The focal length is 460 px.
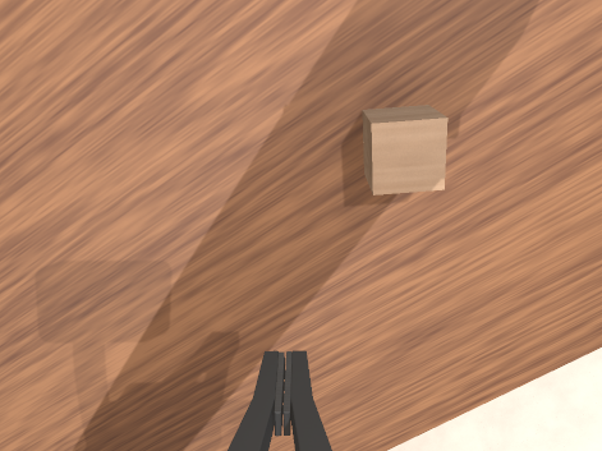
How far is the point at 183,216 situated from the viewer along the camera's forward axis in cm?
28.2

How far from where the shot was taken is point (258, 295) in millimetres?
305

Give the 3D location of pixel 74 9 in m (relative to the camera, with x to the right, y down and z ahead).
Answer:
(-0.114, -0.109, 0.236)

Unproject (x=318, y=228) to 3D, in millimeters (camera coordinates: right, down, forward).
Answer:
(11, 2, 285)

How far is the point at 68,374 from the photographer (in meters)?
0.33

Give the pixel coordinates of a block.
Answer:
[404,150]

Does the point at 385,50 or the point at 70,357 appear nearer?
the point at 385,50

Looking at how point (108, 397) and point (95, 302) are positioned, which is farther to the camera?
point (108, 397)

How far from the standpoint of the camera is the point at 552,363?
12.93 inches

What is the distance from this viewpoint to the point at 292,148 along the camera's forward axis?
0.869ft

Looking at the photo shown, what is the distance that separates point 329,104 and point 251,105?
43 millimetres

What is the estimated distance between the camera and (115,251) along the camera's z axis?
292 millimetres

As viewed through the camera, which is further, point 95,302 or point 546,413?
point 546,413

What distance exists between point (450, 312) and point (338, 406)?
112 millimetres

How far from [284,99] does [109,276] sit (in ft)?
0.52

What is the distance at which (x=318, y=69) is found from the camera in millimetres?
247

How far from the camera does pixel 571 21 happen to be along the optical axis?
0.775 ft
